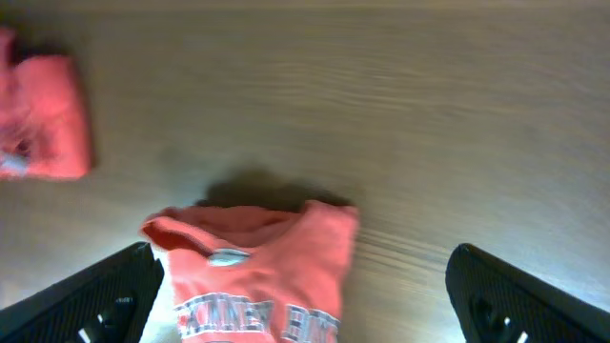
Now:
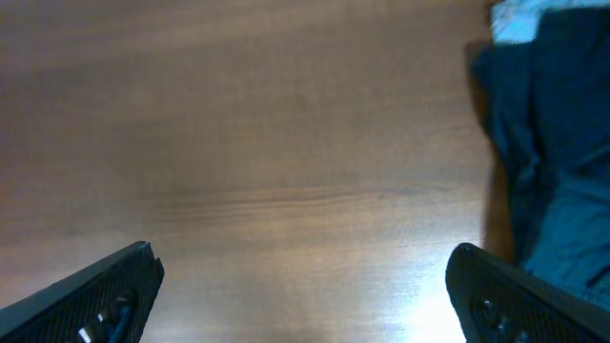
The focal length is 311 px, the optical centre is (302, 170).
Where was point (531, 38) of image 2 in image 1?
out of view
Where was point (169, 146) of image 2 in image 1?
[311, 146]
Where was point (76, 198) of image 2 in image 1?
[192, 177]
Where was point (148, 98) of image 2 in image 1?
[298, 75]
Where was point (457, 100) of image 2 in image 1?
out of view
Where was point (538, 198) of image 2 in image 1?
out of view
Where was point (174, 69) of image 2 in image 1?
[343, 40]
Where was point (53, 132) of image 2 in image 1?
[180, 92]
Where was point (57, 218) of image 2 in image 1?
[169, 192]
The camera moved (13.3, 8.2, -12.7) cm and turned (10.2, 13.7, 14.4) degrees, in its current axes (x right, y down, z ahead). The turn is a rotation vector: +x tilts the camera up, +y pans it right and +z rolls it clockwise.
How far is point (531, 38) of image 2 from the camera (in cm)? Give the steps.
In image 1: out of view, so can't triangulate
Estimated depth ≈ 43.8 cm
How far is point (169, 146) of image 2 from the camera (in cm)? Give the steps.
In image 1: (311, 146)
Lens distortion: small
Corrected for the turn = (311, 146) rotated by (-10.2, -13.7, -14.4) degrees = (237, 209)
Shift in x = 237 − 169 = 68 px
Pixels from centre = 237 − 302 = -65 px
Depth = (focal length × move right − pixels from centre × move ahead) ÷ shift = (311 × 13.3 − (-65) × (-12.7)) ÷ 68 = (4136.3 − 825.5) ÷ 68 = 3310.8 ÷ 68 = 48.7 cm
